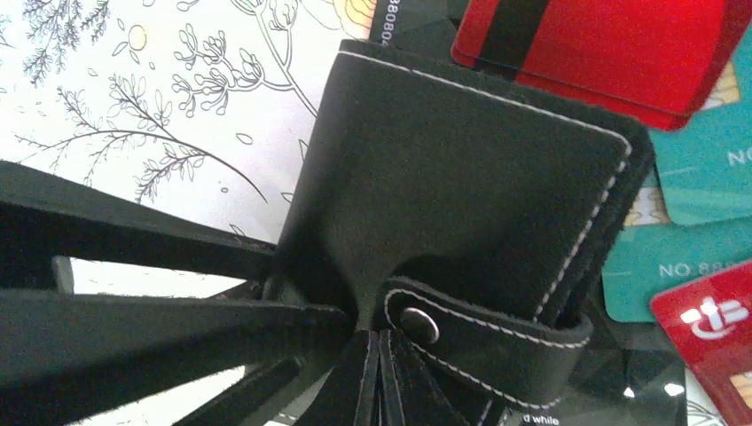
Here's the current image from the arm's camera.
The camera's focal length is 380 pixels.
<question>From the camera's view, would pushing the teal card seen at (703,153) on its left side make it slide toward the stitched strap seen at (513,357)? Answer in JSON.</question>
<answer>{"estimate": "no"}</answer>
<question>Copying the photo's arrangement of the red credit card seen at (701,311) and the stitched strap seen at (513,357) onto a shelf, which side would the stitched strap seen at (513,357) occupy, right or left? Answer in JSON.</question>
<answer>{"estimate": "left"}</answer>
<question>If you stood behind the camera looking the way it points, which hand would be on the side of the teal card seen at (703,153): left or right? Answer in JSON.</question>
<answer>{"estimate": "right"}</answer>
